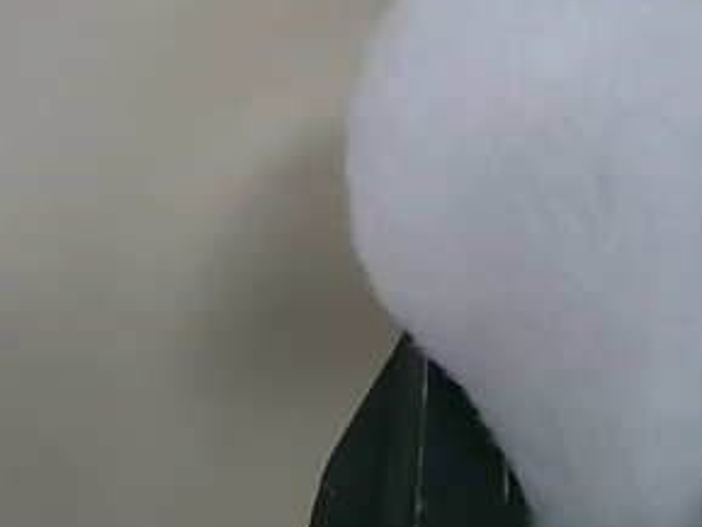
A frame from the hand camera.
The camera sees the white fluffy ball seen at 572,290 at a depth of 2.4 inches.
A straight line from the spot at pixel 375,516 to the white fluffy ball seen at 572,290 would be 0.8 inches long.
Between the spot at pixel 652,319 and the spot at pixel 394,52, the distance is 1.1 inches.
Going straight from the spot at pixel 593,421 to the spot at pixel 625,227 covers 0.5 inches.
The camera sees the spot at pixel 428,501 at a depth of 2.4 inches.
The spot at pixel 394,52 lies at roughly 2.8 inches from the camera.
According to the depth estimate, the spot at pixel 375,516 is 2.5 inches from the camera.
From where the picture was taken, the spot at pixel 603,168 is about 2.4 inches away.
